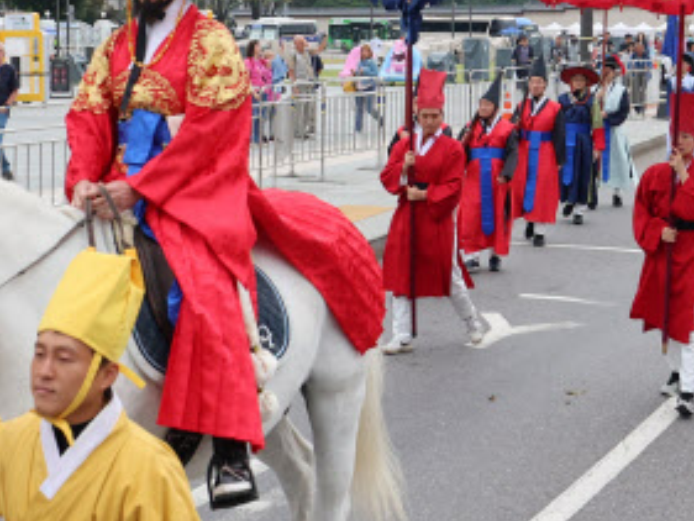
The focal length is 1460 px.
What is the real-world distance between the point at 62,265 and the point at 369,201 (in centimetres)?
1356

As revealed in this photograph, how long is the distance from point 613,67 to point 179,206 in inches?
611

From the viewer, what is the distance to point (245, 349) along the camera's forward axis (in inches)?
186

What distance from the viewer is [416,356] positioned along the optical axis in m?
10.8

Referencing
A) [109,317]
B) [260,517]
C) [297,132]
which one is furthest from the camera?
[297,132]

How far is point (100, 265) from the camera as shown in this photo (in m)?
3.12

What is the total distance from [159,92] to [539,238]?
11.9 metres

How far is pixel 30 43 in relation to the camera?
115ft

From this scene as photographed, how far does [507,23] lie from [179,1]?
2543 inches

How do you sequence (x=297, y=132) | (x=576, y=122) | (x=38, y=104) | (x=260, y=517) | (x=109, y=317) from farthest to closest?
(x=38, y=104)
(x=297, y=132)
(x=576, y=122)
(x=260, y=517)
(x=109, y=317)

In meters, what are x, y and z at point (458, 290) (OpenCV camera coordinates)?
(0.84, 0.22, 11.16)

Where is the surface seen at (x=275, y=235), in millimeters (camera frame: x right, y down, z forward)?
(-262, -90, 5328)

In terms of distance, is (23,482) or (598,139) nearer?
(23,482)

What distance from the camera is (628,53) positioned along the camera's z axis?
43673 millimetres

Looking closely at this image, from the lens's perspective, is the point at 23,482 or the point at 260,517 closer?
the point at 23,482

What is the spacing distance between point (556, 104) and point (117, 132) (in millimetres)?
12068

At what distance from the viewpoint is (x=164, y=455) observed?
3183 millimetres

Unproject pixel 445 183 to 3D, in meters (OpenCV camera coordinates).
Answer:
(0.74, -0.58, 11.08)

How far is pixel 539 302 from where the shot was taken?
12943 mm

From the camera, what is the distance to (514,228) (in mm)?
17818

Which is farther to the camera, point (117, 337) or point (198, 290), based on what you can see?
point (198, 290)

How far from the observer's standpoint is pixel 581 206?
741 inches

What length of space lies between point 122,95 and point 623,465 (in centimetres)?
415
